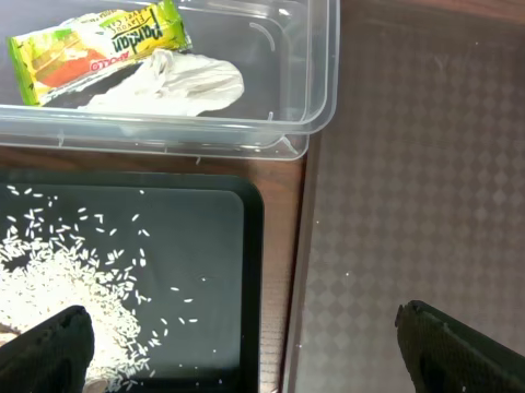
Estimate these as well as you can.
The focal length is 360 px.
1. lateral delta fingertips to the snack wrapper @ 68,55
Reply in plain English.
Roughly 13.4 cm to the left.
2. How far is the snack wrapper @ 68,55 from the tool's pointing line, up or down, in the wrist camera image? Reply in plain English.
About 5.1 cm up.
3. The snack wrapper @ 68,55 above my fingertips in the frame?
Yes.
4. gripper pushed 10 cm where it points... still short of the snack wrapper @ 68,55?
Yes.
